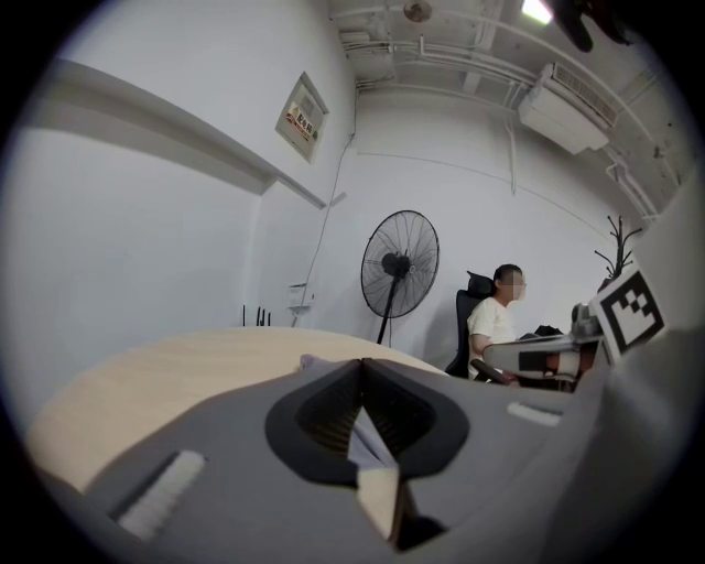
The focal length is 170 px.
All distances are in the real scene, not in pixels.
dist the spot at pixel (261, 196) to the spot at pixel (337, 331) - 54 inches
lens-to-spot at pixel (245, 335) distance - 17 inches
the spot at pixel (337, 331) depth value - 66 inches
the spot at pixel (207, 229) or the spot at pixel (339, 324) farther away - the spot at pixel (339, 324)
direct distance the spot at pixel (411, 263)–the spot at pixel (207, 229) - 50 inches
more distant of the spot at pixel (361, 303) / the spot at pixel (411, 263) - the spot at pixel (361, 303)
